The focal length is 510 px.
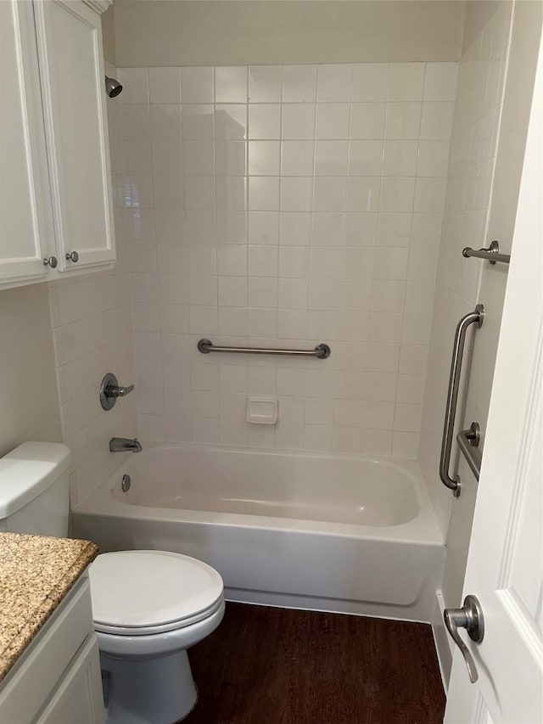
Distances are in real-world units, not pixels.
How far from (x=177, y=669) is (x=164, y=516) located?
1.82ft

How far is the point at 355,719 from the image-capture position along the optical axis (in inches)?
62.1

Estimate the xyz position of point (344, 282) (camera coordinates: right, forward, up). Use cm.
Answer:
(33, 233, 36)

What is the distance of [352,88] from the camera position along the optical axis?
212cm

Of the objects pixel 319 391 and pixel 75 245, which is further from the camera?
pixel 319 391

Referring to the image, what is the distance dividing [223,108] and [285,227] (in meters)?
0.57

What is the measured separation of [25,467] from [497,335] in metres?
1.35

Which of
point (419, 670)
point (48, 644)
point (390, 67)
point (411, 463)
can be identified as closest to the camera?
point (48, 644)

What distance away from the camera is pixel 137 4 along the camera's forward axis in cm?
213

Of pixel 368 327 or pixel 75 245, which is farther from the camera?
pixel 368 327

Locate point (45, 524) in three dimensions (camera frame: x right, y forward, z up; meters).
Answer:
(-0.64, 1.44, -0.46)

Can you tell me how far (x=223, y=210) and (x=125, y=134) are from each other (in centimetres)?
55

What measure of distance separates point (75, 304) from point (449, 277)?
57.5 inches

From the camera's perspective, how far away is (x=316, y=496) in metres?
2.55

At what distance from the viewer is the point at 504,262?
1.33 metres

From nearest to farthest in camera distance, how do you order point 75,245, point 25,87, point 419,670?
point 25,87, point 75,245, point 419,670

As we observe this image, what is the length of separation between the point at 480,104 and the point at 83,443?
6.26 ft

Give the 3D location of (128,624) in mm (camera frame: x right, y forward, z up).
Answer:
(-386, 1382, -708)

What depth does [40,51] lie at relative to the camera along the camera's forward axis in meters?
1.19

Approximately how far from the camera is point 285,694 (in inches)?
65.4

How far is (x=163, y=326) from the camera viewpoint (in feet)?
8.20

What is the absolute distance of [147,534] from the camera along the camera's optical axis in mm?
2012

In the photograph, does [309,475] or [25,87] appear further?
[309,475]
